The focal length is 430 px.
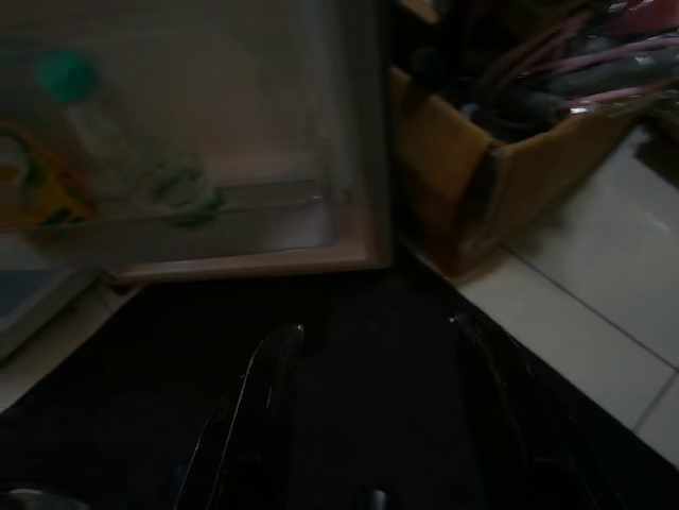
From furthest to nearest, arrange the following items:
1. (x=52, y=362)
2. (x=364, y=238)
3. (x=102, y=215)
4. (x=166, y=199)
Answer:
1. (x=52, y=362)
2. (x=364, y=238)
3. (x=102, y=215)
4. (x=166, y=199)

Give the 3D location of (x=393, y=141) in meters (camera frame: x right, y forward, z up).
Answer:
(0.058, 0.448, 0.115)

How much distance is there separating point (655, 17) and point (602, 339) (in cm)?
45.6

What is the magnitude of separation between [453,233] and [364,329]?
9.56 inches

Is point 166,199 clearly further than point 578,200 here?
No

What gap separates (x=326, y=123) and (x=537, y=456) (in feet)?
1.13

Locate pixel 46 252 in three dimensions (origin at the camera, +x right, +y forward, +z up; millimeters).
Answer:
(-314, 455, -1)

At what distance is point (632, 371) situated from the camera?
0.64m

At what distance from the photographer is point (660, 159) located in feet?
2.56

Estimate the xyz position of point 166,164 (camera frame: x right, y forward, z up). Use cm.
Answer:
(-13.7, 33.8, 6.9)

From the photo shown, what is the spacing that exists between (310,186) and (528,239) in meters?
0.46

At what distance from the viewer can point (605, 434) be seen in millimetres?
616

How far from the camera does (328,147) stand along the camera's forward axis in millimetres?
392

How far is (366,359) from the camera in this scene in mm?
699

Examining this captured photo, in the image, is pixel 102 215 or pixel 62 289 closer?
pixel 102 215

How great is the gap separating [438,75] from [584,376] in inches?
19.88

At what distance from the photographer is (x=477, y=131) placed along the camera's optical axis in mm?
443

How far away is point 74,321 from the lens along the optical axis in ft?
2.64

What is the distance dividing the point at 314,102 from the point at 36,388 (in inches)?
29.78

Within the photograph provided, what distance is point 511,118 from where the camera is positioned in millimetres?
520

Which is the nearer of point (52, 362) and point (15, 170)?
point (15, 170)

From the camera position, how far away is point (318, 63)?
31.9 centimetres

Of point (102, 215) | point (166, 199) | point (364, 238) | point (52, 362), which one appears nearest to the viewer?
point (166, 199)
